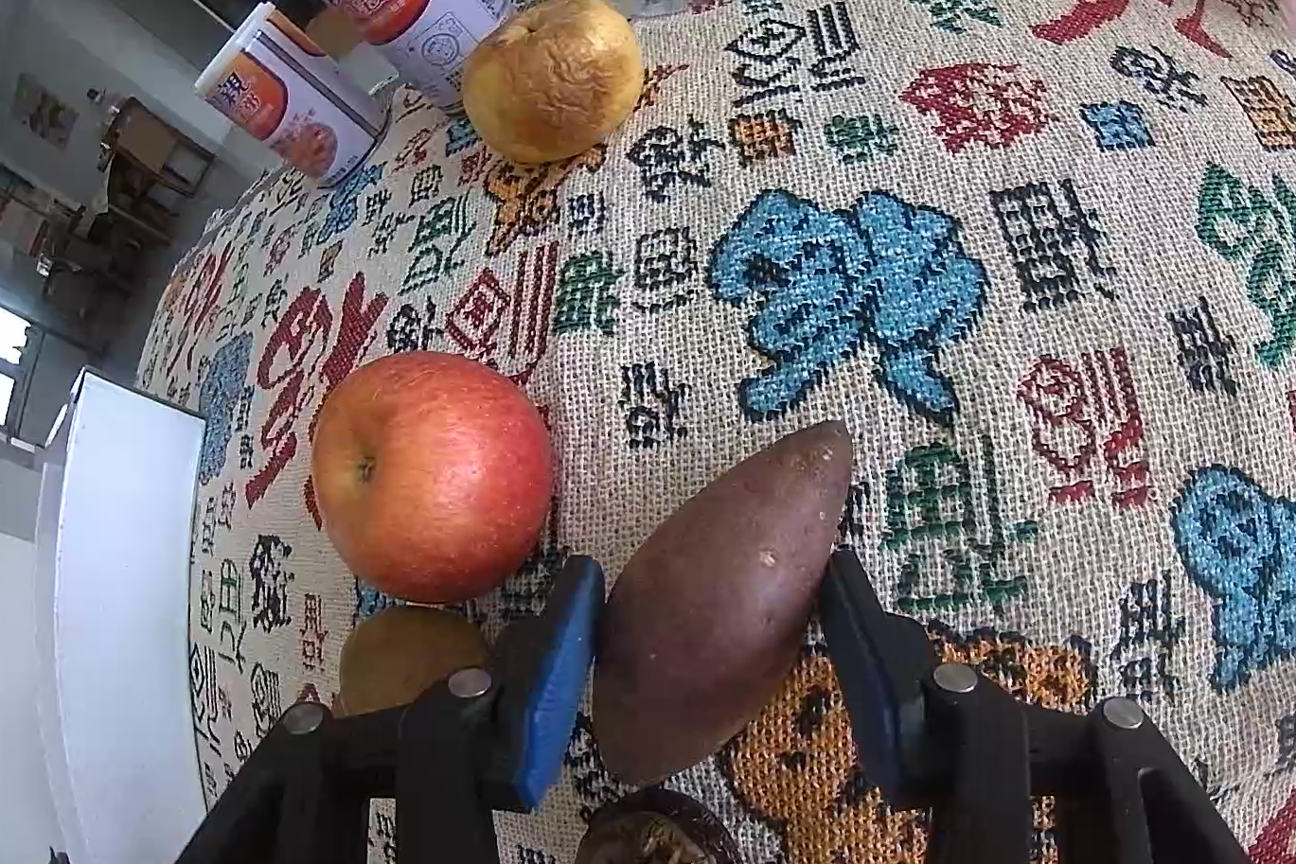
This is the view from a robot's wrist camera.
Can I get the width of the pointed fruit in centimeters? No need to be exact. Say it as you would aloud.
Four centimetres.
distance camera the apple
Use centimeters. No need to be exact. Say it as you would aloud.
Twelve centimetres.
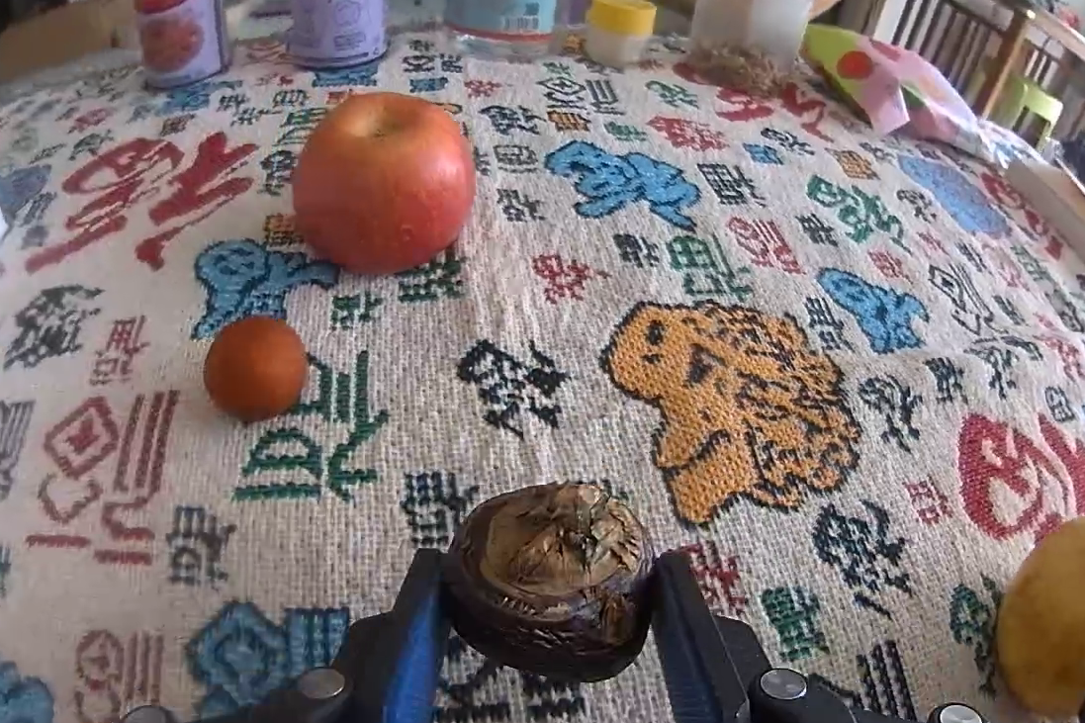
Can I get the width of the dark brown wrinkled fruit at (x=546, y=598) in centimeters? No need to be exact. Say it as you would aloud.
Four centimetres.
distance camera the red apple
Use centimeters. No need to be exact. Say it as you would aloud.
Eighteen centimetres.
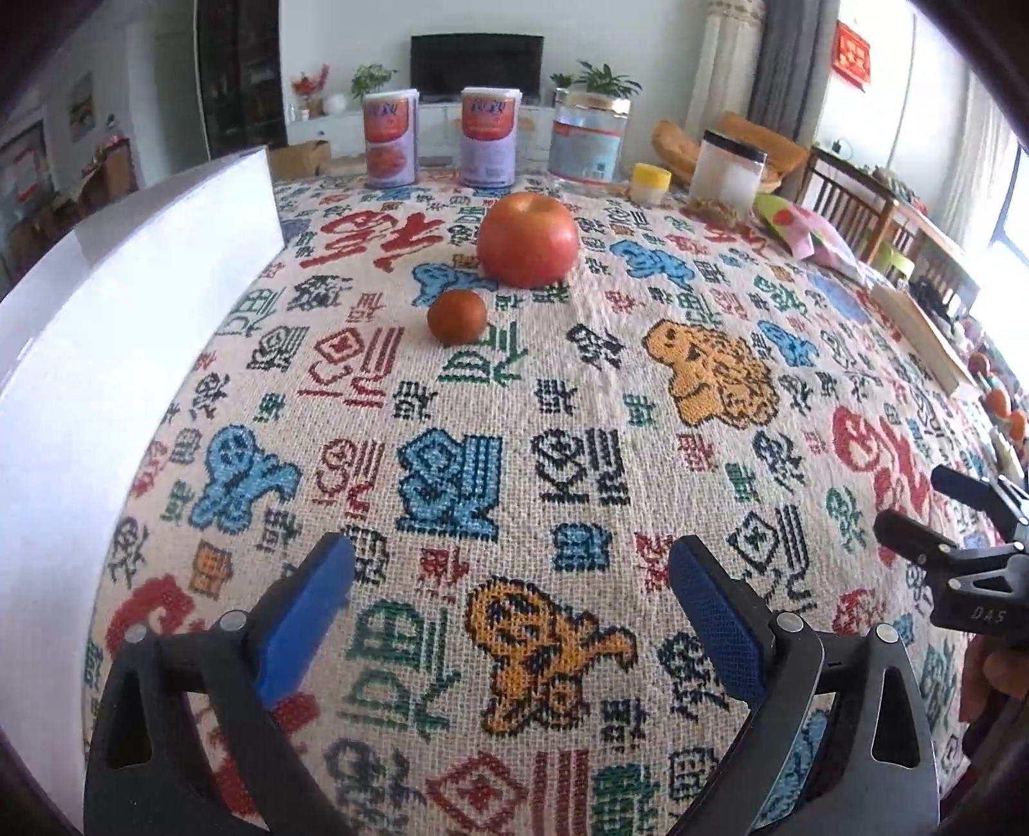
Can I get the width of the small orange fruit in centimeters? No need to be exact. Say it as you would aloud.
Three centimetres.
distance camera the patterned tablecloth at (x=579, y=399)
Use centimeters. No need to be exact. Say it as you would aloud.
Twenty centimetres.
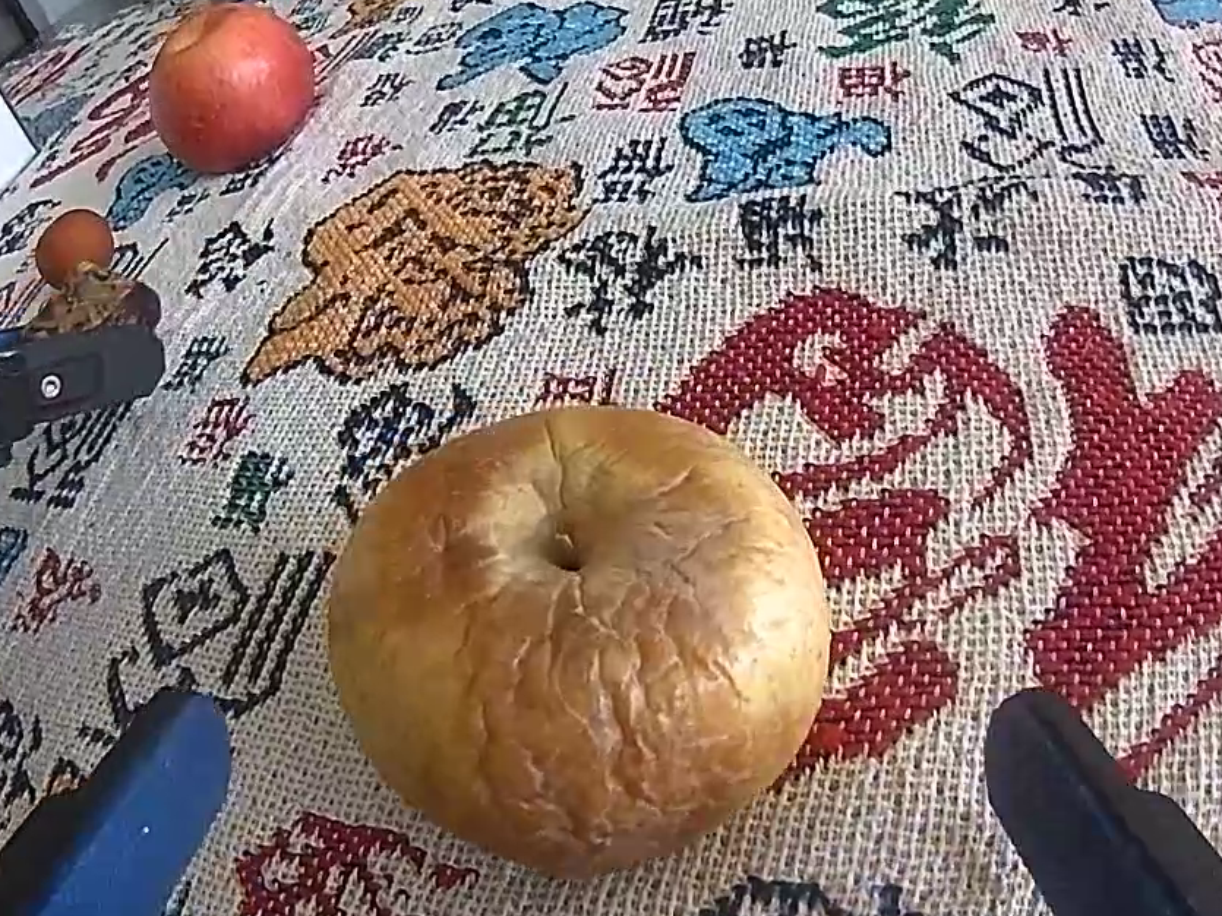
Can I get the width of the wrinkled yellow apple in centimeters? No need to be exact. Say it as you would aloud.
Six centimetres.
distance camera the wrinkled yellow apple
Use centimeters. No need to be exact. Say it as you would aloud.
Ten centimetres.
